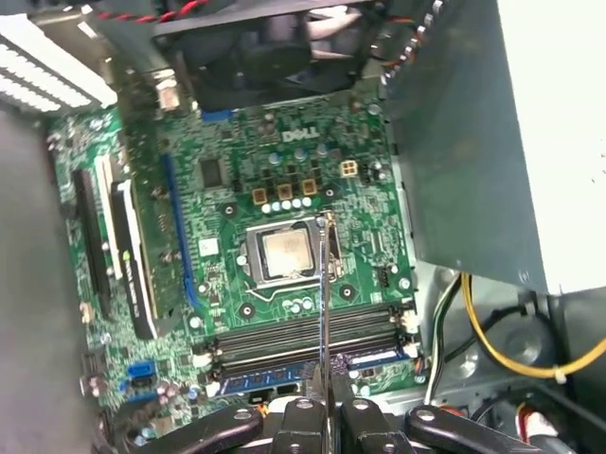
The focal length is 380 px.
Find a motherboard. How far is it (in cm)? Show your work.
Location: (199, 215)
Edges: (74, 271), (401, 227)
Span in the image = √((401 − 74)² + (271 − 227)²) = 330 px
Real span ≈ 24.4 cm
Distance = focal length × real span ÷ span in the image = 380 × 24.4 ÷ 330 = 28.1 cm
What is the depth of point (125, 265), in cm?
20.5
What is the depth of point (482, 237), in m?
0.183
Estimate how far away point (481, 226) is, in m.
0.182
